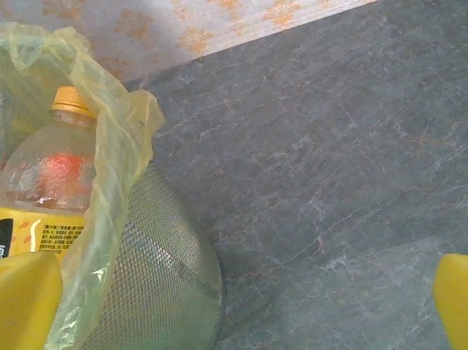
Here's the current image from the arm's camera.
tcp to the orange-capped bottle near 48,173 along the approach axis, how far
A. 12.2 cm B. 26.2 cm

A

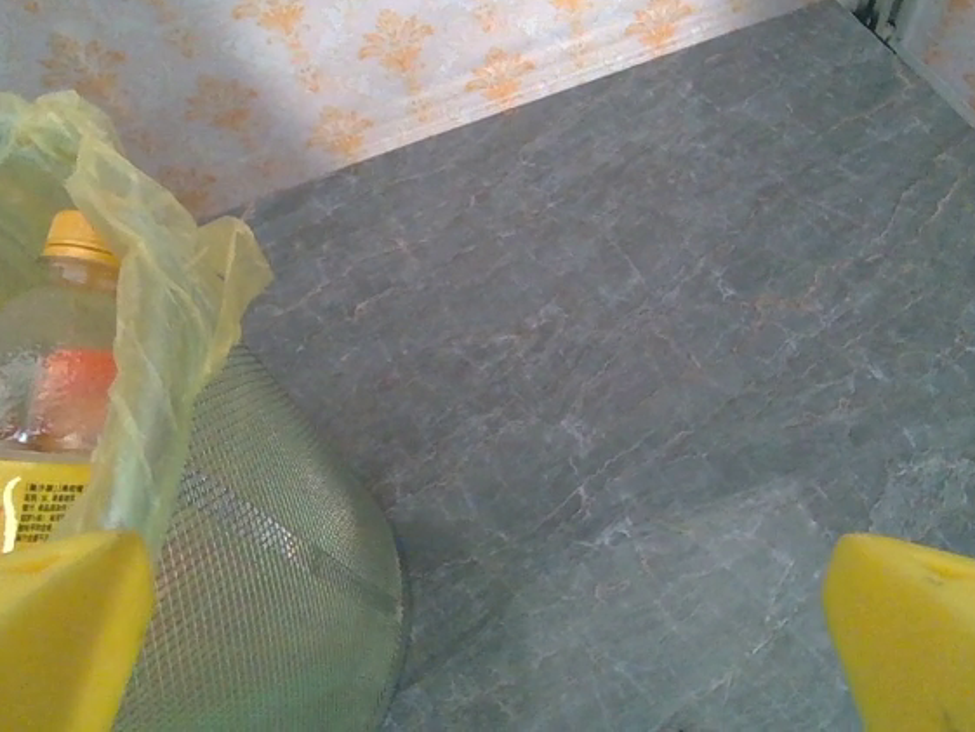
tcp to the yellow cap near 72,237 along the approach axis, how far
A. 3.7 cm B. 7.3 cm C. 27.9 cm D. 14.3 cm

D

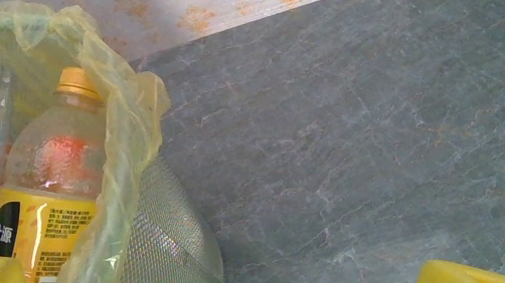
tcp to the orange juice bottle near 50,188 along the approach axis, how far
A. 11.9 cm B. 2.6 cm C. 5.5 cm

A

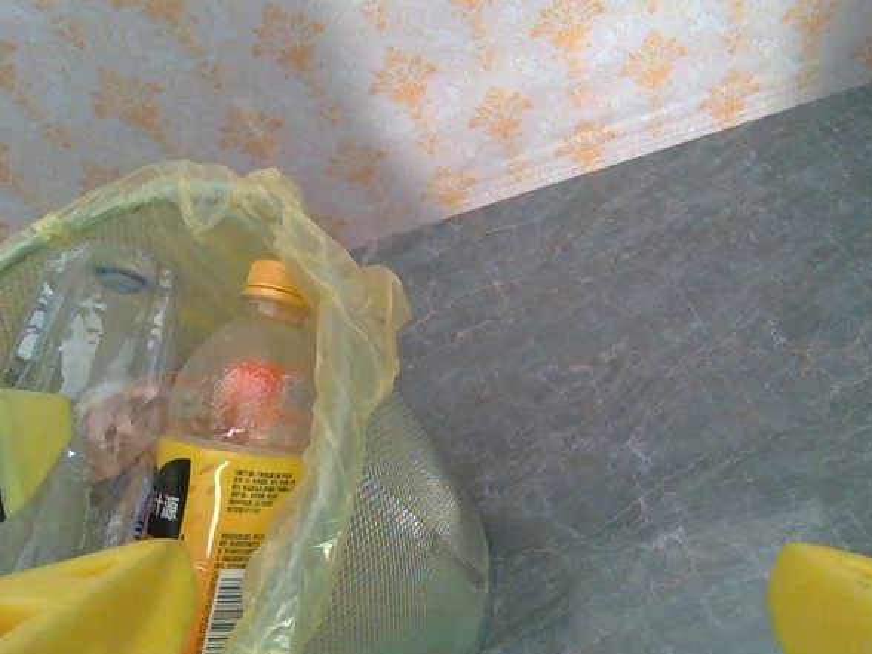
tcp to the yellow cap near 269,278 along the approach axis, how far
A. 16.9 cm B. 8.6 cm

A

